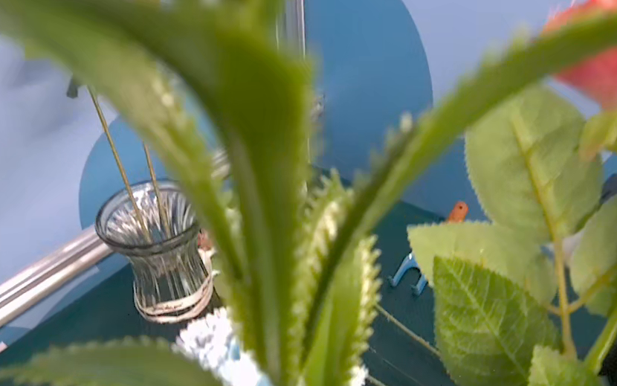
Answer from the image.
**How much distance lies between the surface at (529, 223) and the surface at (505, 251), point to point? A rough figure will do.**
The distance is about 12 mm.

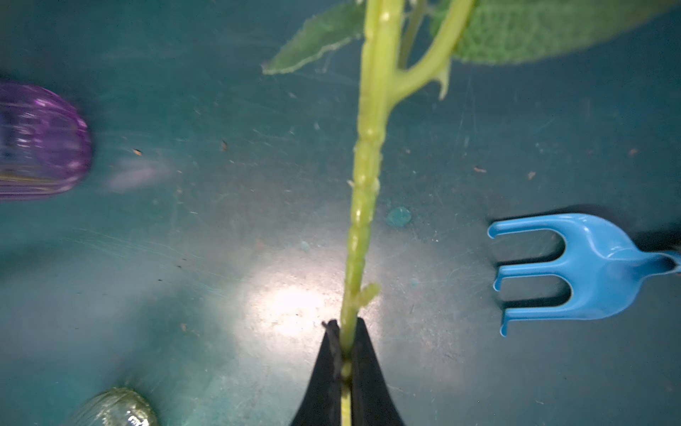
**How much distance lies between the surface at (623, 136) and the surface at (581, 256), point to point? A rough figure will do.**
The distance is about 78 mm.

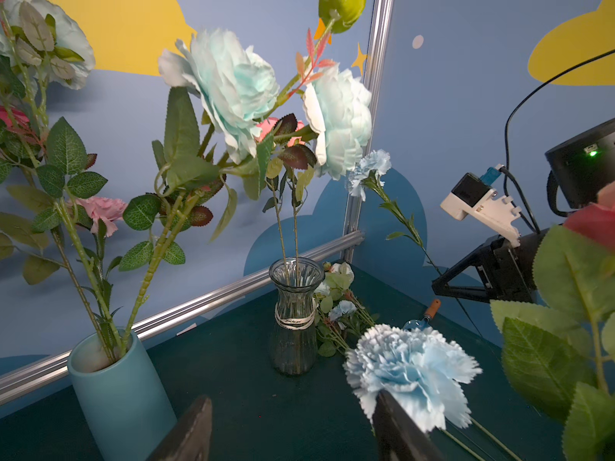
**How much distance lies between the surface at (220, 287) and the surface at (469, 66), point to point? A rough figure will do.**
The distance is about 684 mm.

